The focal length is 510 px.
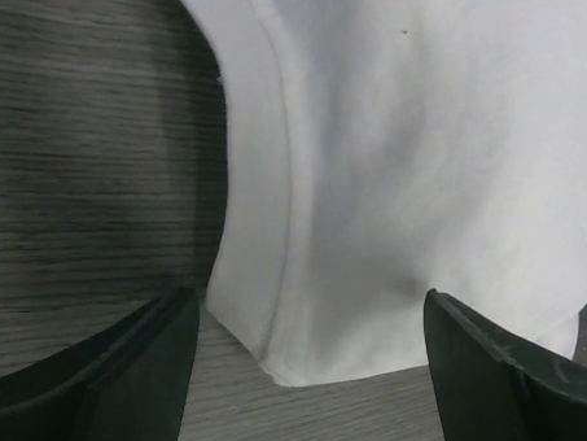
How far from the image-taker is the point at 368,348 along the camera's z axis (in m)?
0.160

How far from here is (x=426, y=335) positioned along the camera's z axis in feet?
0.474

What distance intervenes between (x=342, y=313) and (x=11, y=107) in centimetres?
10.3

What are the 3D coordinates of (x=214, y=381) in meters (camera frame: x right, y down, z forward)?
(-0.026, 0.054, 0.170)

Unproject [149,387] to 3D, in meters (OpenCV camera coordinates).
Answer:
(-0.031, 0.036, 0.110)

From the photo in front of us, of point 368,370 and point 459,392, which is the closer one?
point 459,392

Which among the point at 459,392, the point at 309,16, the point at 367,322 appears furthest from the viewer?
the point at 367,322

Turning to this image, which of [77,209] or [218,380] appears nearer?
[77,209]

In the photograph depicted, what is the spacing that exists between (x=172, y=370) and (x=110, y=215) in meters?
0.046

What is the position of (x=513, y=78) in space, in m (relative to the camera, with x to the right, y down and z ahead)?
(0.062, -0.040, 0.141)

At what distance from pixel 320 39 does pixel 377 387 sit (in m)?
0.142

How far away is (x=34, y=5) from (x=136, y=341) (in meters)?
0.082

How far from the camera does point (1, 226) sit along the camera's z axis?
130 millimetres

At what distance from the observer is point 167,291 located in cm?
15.5

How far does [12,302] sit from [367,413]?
0.467 feet

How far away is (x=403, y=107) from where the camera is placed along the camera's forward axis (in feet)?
0.452

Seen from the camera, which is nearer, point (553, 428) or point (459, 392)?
point (553, 428)

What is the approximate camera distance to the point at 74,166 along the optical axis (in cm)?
13.5

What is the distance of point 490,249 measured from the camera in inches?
5.92

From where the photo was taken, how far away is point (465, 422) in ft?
0.355

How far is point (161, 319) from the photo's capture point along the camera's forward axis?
121 millimetres

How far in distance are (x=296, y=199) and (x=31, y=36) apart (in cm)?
7.6

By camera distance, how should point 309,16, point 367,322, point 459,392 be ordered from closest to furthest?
point 459,392 → point 309,16 → point 367,322
